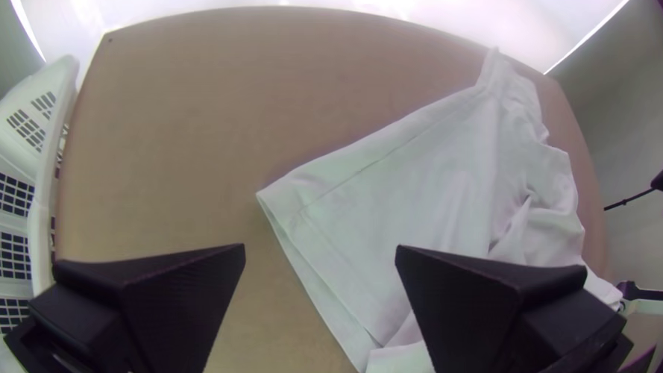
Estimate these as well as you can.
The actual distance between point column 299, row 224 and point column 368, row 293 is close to 9 centimetres.
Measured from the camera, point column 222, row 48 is 26 centimetres away.
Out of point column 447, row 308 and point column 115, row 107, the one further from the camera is point column 115, row 107.
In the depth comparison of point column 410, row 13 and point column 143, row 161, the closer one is point column 143, row 161.
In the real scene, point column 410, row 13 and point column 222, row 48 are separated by 46 centimetres, point to point.
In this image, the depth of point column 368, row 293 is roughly 22 centimetres.
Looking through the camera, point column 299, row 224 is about 23 centimetres away.
